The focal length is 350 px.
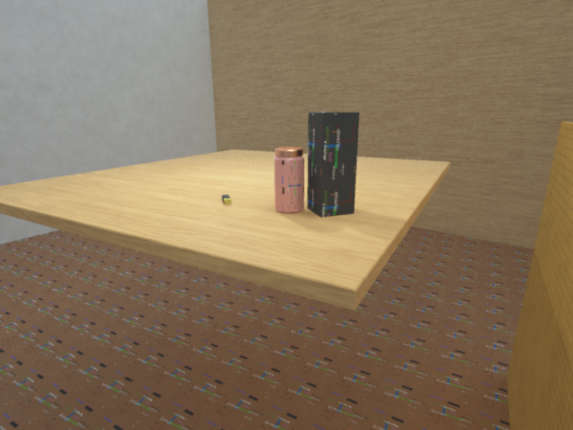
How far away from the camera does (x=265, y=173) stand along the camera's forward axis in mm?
1173

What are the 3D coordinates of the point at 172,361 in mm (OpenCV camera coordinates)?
(-537, 693, 1634)

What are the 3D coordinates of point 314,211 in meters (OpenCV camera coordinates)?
(0.057, -0.008, 0.714)

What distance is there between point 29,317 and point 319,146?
2.171 m

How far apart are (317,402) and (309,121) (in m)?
1.183

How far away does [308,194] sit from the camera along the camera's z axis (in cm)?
73.5

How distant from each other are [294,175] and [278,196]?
0.180ft

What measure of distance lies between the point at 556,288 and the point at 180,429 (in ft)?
4.339

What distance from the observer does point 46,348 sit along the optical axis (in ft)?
5.673

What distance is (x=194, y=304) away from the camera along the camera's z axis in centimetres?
211.9

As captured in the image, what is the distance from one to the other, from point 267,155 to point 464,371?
1.334 metres

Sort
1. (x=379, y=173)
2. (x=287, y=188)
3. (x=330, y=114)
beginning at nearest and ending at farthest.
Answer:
1. (x=330, y=114)
2. (x=287, y=188)
3. (x=379, y=173)

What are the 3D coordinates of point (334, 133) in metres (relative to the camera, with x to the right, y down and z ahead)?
(0.089, -0.152, 0.647)

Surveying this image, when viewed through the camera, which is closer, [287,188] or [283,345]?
[287,188]

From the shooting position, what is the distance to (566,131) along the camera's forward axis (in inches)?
43.59

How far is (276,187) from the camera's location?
2.310 ft

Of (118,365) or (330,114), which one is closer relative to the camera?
(330,114)

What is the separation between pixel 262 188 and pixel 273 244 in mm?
422

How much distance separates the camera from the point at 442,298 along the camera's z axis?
2163mm

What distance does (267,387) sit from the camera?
1.477 m

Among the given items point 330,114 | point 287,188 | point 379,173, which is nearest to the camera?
point 330,114

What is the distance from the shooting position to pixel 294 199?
69.9 cm
